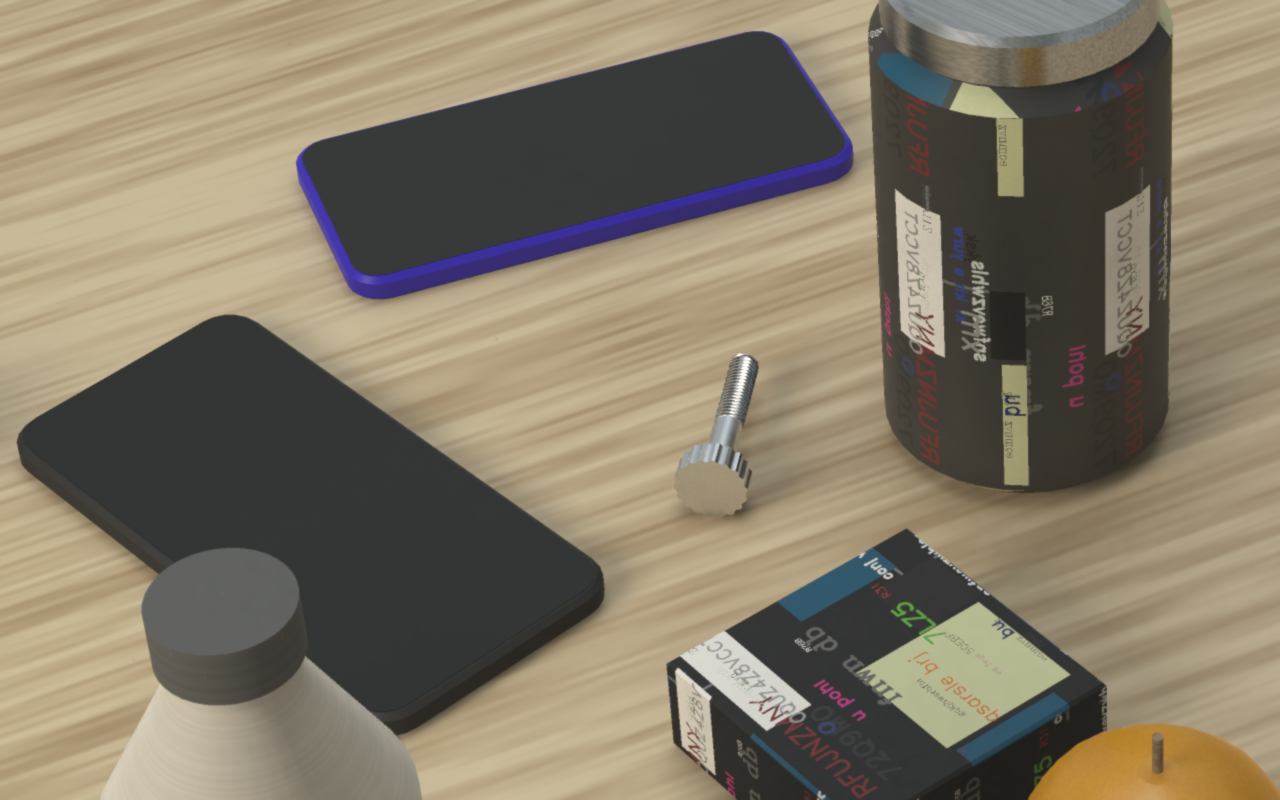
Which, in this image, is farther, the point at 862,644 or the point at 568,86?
the point at 568,86

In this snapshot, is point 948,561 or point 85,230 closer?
point 948,561

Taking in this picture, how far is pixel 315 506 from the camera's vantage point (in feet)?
3.55

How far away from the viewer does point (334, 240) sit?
117.0cm

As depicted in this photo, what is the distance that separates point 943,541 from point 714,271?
0.13 meters

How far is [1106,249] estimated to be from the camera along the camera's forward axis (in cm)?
102.7

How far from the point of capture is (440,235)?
1.17 metres

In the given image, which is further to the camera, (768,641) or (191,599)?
(768,641)

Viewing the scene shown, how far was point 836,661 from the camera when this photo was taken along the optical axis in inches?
39.18

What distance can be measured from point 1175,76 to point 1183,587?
0.22 meters

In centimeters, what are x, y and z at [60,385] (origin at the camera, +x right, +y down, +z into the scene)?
(-15.7, -0.4, 114.1)

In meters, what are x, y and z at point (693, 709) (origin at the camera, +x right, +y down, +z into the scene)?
(0.013, 0.073, 0.999)

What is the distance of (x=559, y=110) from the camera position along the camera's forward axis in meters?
1.21

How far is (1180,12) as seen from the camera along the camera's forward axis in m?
1.24

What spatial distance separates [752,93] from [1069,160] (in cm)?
21.6

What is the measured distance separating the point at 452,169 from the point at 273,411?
11.2cm

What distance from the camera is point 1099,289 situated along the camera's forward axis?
3.392ft
